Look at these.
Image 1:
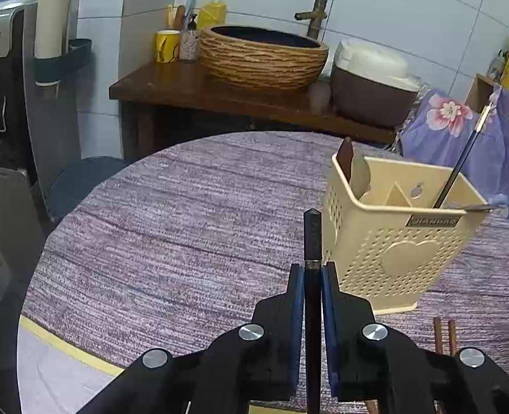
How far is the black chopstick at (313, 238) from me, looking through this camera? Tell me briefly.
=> About 11.5 centimeters.
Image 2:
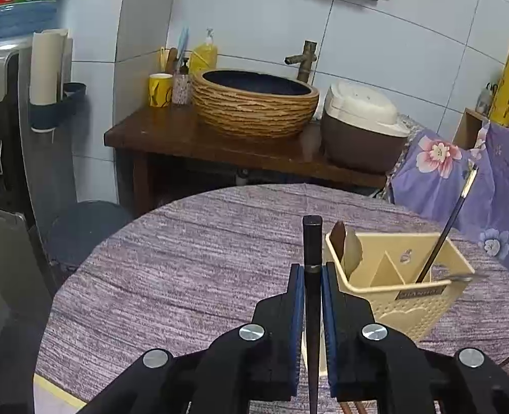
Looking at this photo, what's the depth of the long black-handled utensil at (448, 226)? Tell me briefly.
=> The camera is 28.4 centimeters from the long black-handled utensil at (448, 226).
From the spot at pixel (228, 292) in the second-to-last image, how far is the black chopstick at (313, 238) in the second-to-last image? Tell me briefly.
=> approx 22.4 centimeters
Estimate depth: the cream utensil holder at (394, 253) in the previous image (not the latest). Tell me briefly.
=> 23.7 centimeters.
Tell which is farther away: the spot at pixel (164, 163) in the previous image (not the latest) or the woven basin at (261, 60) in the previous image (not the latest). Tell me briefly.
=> The more distant is the woven basin at (261, 60) in the previous image (not the latest).
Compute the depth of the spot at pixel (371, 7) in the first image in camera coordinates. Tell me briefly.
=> It's 93.2 centimeters away.
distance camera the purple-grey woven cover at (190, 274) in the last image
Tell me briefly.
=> Maybe 41.6 centimeters.
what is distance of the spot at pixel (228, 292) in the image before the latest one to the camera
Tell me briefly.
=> Approximately 31.9 centimeters.
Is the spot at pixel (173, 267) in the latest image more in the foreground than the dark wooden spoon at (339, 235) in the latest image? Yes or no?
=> No.
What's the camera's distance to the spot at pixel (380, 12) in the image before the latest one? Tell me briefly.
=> Its depth is about 93.9 centimeters.
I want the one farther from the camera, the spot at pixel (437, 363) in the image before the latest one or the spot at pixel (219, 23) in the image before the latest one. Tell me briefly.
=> The spot at pixel (219, 23) in the image before the latest one lies farther out.
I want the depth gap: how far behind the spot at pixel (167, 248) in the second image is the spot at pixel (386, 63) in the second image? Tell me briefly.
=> 59.5 centimeters more distance.
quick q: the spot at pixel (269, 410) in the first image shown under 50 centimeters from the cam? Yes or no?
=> Yes.
